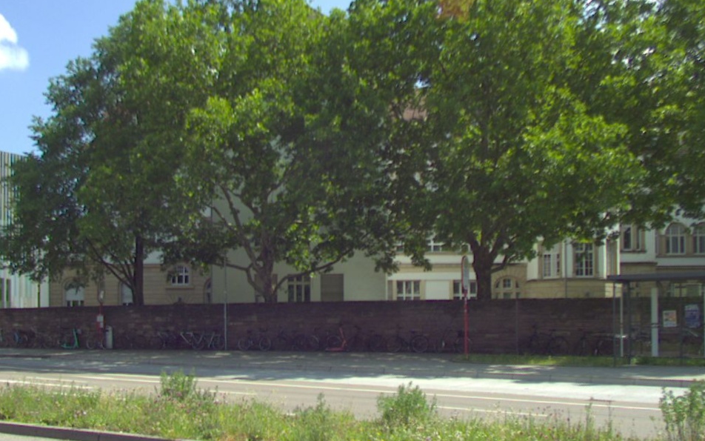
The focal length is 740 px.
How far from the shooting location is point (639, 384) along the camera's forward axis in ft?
60.5

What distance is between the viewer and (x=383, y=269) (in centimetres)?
3987

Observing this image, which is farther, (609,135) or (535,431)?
(609,135)

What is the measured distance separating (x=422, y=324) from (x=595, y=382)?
13015mm

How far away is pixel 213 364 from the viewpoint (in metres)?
26.5

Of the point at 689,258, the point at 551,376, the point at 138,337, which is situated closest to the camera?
the point at 551,376

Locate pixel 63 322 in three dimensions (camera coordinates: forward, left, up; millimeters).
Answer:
(38511, 15813, -5326)

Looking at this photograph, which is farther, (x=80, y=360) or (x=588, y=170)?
(x=80, y=360)

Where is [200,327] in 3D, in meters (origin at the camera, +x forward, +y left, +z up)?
(34.98, 7.36, -5.02)

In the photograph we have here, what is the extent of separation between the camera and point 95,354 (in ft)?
114

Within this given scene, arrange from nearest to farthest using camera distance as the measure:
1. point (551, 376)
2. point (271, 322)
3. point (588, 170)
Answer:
point (551, 376) < point (588, 170) < point (271, 322)

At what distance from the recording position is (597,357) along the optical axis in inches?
1019

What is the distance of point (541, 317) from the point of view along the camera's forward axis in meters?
30.5

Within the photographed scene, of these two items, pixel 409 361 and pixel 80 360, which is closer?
pixel 409 361

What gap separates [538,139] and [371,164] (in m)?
5.68

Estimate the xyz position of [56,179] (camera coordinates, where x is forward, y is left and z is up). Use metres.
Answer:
(33.78, 13.97, 1.94)

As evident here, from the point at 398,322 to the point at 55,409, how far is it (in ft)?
76.1

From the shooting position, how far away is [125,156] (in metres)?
31.8

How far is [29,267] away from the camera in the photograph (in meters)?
35.7

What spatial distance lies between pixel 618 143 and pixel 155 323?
22.2 metres

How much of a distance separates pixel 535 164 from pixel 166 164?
55.6ft

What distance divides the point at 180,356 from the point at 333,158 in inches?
454

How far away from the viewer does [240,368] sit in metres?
25.7
